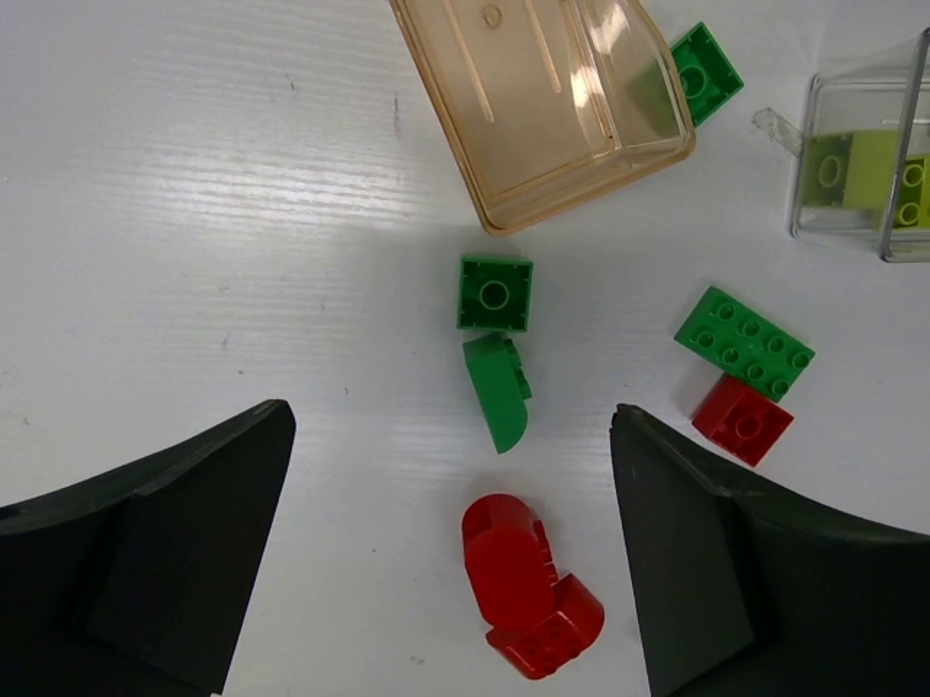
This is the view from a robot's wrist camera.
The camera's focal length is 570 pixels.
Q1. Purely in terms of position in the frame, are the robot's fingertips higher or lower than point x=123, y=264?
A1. lower

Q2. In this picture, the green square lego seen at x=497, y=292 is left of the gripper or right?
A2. right

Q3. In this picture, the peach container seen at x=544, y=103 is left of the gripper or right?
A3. right

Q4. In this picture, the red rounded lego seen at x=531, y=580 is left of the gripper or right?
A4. right

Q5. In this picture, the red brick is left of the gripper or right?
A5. right

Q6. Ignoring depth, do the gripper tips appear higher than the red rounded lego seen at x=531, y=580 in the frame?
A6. yes

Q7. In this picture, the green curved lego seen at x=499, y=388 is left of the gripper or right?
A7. right

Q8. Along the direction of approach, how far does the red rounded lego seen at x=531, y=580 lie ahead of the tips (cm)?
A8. 1.0 centimeters

